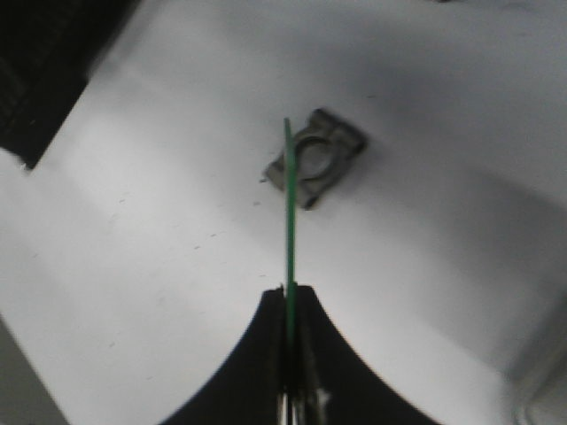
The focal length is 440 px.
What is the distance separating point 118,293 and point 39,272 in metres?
0.090

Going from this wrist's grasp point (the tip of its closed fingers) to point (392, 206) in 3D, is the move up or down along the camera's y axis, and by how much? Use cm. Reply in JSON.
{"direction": "up", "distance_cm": 3.0}

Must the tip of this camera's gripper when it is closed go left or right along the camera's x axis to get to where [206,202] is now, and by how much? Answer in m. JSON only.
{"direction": "left", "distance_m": 0.054}

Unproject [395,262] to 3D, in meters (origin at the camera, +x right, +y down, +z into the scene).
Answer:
(0.061, 0.032, 0.234)

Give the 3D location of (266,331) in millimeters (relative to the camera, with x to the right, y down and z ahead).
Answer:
(-3, 26, 89)

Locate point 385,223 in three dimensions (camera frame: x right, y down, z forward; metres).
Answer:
(0.058, 0.012, 0.241)

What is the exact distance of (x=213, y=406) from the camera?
0.066 meters

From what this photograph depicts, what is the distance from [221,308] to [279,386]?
8.06 inches

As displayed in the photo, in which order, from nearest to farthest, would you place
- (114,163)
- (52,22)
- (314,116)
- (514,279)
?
(514,279) < (314,116) < (114,163) < (52,22)

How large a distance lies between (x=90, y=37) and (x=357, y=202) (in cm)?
28.0

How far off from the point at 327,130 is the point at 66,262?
9.13 inches

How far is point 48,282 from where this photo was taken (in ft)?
1.144

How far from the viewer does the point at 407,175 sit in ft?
0.795

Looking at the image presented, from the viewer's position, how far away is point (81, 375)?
1.020ft

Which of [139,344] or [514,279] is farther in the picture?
[139,344]

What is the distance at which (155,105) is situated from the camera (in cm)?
34.3

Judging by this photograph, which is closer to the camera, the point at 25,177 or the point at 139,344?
the point at 139,344

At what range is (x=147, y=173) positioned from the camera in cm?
33.0

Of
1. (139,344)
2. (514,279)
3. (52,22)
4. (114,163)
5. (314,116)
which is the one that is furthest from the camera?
(52,22)

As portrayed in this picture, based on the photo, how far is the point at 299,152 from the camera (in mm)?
271

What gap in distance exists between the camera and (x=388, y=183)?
24.6cm

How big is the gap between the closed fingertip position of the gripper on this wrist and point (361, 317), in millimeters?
129

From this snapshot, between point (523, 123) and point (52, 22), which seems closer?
point (523, 123)

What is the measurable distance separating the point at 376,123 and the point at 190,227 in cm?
14.1

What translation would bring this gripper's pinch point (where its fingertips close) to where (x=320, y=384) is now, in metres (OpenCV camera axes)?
(0.003, -0.002, -0.045)

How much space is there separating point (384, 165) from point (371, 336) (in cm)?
9.5

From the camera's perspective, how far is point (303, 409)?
0.275 feet
